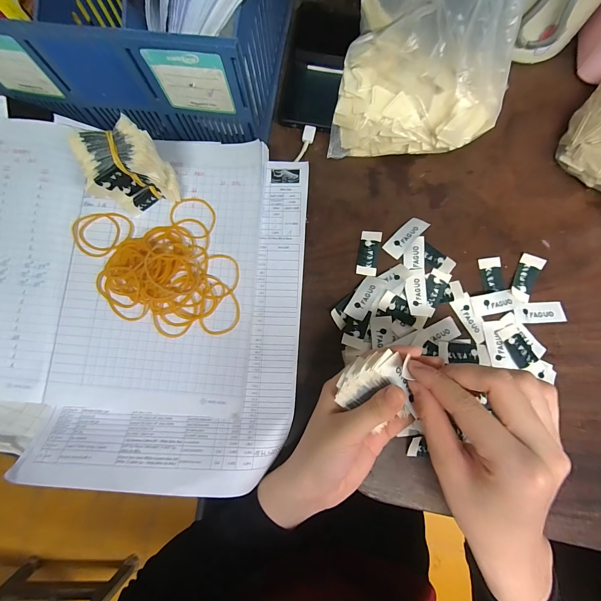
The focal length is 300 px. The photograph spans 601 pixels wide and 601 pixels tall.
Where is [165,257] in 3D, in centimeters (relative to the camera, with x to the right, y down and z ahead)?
(-12.3, -3.9, 27.2)

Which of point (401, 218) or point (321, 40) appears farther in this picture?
point (321, 40)

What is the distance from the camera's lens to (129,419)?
257 millimetres

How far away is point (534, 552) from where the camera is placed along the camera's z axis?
189 mm

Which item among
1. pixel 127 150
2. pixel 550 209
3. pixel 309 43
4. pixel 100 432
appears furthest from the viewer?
pixel 309 43

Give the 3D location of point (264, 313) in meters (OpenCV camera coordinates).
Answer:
(-0.034, 0.012, 0.282)

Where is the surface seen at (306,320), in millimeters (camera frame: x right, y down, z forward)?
(6, 20, 298)

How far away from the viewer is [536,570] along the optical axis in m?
0.194

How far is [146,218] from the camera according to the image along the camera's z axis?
11.20 inches

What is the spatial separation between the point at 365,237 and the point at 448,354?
0.138 metres

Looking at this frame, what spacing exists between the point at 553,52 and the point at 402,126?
20.1 centimetres

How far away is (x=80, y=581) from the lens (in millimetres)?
890

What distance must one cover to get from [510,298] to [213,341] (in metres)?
0.284

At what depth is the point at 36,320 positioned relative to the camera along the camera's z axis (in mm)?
267

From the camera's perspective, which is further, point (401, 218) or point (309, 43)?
point (309, 43)

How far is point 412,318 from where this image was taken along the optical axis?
0.289 m

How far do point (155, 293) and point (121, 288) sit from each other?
0.032 meters

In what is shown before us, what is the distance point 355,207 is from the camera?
12.42 inches

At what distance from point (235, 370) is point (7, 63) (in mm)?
312

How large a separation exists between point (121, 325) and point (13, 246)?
0.386 feet

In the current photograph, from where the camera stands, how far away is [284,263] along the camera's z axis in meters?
0.287

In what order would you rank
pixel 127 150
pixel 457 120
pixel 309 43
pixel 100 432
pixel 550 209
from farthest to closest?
pixel 309 43, pixel 550 209, pixel 457 120, pixel 100 432, pixel 127 150

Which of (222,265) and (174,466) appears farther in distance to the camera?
(222,265)
